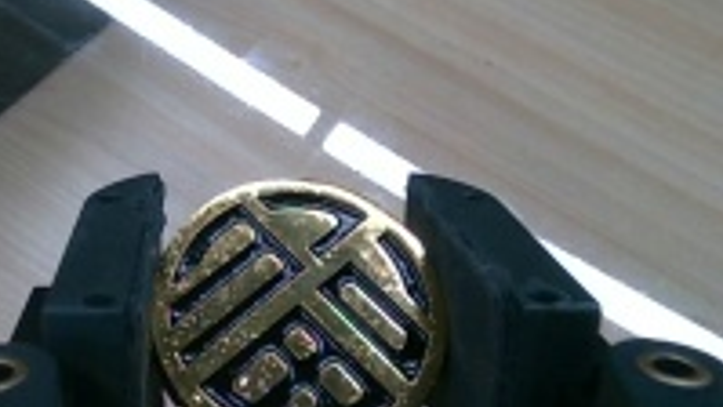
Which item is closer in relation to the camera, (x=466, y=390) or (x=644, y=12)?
(x=466, y=390)

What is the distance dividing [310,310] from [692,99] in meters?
0.28

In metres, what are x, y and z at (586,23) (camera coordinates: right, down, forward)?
(0.089, -0.073, 0.339)

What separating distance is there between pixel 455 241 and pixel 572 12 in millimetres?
278

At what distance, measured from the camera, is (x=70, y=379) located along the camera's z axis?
0.07 m

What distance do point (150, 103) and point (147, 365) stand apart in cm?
20.7

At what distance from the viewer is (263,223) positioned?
0.09 metres

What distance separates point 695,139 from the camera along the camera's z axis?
313 millimetres

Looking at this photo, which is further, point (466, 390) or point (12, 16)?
point (12, 16)

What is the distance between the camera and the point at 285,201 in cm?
9.0

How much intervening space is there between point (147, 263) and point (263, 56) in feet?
0.73

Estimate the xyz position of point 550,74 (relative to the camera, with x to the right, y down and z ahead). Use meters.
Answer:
(0.070, -0.049, 0.317)

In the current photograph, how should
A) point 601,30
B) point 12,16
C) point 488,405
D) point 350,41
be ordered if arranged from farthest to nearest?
1. point 601,30
2. point 350,41
3. point 12,16
4. point 488,405

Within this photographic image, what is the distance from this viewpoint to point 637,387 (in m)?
0.07

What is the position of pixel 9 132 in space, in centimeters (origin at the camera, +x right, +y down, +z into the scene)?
(-11.7, -2.4, 24.8)

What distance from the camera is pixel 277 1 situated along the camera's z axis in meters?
0.31

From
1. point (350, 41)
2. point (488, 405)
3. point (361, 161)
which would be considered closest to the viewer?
point (488, 405)

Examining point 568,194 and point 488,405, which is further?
point 568,194

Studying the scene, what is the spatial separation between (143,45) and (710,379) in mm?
248

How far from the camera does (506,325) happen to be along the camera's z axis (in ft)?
0.25

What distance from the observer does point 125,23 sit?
28.6 centimetres

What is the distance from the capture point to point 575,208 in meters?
0.28
